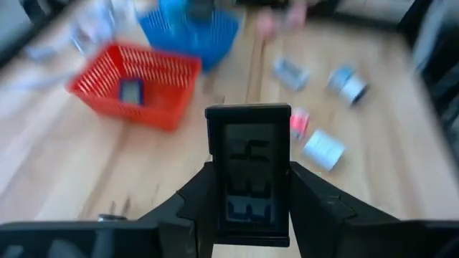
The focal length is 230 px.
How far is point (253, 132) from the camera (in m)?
0.090
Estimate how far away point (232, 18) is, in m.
0.403
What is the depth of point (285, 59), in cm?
43.4
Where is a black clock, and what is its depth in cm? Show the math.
Location: (247, 128)
Endpoints: (248, 105), (248, 239)
Apparent span = 239 - 105 = 134 px
Physical span ≈ 5.4 cm
Distance from the camera = focal length * physical span / apparent span = 230 * 5.4 / 134 = 9.3 cm
